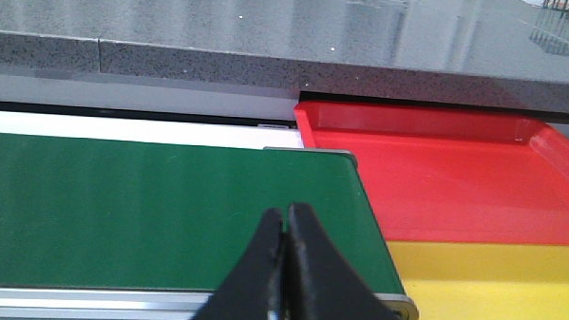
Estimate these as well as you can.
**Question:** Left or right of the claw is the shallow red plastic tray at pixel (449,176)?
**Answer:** right

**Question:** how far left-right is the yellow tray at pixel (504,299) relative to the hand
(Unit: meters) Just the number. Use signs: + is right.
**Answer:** +0.163

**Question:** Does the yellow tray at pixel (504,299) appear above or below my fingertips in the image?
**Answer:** below

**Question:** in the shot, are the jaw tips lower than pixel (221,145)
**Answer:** yes

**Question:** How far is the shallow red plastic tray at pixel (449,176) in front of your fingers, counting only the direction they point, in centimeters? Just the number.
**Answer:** 35.7

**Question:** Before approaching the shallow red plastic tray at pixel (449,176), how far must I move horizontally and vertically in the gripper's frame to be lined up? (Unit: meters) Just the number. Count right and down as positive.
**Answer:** +0.175, +0.170

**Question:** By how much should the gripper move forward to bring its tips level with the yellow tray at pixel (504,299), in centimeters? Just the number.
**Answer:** 18.8

